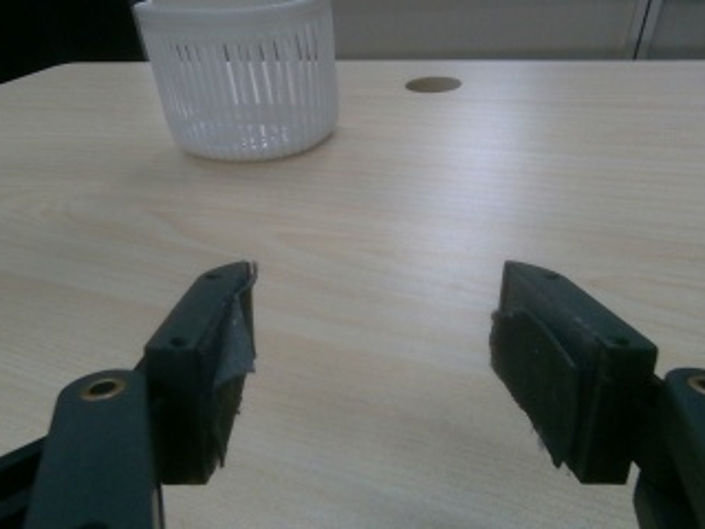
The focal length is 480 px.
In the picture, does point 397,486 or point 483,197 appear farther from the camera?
point 483,197

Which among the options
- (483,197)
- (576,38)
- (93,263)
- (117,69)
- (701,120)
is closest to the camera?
(93,263)

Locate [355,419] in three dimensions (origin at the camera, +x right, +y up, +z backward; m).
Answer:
(0.001, -0.052, -0.160)

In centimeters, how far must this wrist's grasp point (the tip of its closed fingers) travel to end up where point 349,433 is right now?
6.5

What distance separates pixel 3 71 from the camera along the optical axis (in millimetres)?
1059

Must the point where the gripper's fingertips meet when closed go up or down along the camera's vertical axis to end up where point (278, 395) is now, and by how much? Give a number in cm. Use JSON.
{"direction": "down", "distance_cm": 4.0}

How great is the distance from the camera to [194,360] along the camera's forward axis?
6.7 cm

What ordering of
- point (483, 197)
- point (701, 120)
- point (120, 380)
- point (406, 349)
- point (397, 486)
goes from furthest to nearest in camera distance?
point (701, 120) > point (483, 197) > point (406, 349) > point (397, 486) > point (120, 380)

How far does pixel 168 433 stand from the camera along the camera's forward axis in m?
0.069

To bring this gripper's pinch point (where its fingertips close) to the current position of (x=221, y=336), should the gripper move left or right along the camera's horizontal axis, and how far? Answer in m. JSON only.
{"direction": "left", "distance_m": 0.025}

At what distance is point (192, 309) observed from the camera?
7.8cm

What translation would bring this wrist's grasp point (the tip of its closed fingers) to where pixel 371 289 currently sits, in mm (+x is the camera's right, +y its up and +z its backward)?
(4, -5, -100)

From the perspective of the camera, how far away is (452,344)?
184 mm

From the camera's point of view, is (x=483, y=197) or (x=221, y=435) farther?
(x=483, y=197)

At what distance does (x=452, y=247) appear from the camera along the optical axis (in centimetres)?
23.4

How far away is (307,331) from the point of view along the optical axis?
7.63 inches

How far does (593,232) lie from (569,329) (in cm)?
18.2

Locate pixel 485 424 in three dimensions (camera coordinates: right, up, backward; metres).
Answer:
(0.043, -0.052, -0.157)

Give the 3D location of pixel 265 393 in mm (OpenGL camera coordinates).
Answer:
(-31, -46, -170)

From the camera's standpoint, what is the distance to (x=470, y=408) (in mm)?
161

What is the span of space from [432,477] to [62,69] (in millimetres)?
661

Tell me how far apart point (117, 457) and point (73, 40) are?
144.2 centimetres

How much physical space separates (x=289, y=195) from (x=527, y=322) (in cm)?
21.7

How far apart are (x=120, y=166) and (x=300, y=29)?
163mm

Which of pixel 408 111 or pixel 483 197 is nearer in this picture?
pixel 483 197

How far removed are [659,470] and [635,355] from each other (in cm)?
1.6

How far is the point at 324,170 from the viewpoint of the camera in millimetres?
309
